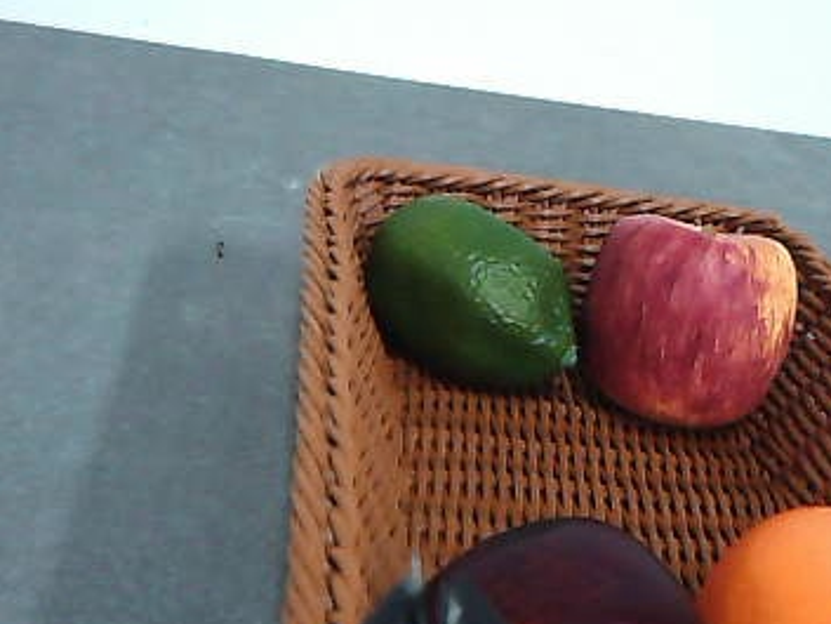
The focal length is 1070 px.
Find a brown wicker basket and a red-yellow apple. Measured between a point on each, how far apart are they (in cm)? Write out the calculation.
Brown wicker basket: pixel (415, 465), depth ≈ 33.7 cm
Red-yellow apple: pixel (690, 304), depth ≈ 34.1 cm
Gap across the image ≈ 10.1 cm
Depth gap = 34.1 − 33.7 = 0.4 cm
Straight-line distance = √(gap across the image² + depth gap²) = √(10.1² + 0.4²) = 10.1 cm
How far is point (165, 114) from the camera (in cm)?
59.1
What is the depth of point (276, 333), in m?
0.412
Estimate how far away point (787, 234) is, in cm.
41.9
